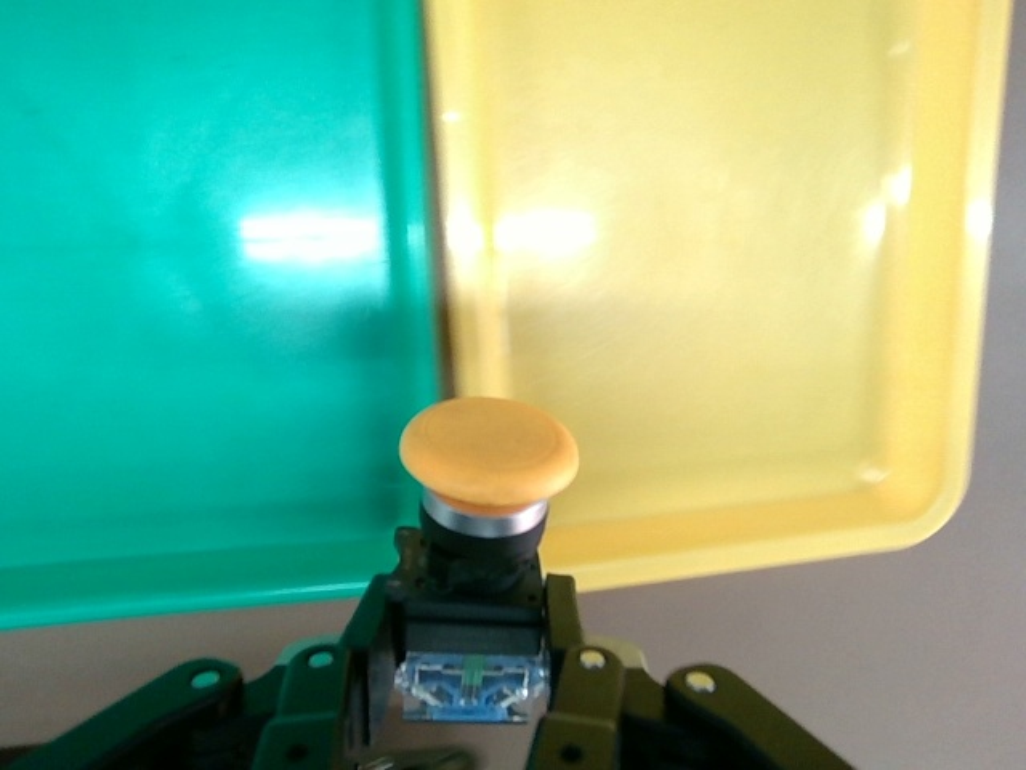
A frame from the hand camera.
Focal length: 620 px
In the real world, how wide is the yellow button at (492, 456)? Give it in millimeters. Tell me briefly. A gripper closing on the yellow button at (492, 456) needs an opening of about 39 mm.
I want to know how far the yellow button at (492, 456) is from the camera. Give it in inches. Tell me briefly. The distance between the lens and the yellow button at (492, 456) is 5.3 in.
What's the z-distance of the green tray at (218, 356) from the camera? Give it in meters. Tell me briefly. The green tray at (218, 356) sits 0.293 m from the camera.
